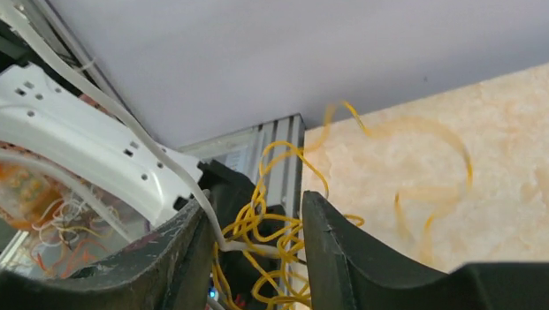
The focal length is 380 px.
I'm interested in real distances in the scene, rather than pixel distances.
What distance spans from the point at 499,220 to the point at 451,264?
69 mm

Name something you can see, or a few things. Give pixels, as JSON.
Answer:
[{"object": "white cable", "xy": [237, 245]}]

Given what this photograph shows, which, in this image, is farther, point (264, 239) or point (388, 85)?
point (388, 85)

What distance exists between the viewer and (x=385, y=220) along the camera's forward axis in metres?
0.433

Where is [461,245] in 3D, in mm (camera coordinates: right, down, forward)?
(182, 89, 375)

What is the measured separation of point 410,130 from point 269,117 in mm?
252

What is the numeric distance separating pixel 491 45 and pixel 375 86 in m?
0.173

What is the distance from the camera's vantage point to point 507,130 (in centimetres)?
45.5

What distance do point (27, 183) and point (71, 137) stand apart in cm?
43.5

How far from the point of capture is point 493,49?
0.555m

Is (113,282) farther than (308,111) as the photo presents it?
No

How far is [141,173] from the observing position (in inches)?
13.20

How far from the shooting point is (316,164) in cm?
55.1

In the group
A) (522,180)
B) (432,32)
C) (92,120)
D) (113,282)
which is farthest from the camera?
(432,32)

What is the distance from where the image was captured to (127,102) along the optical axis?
0.686 m

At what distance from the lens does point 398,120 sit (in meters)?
0.551

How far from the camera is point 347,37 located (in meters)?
0.571

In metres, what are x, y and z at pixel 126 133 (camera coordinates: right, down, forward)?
(-0.135, -0.020, 0.348)
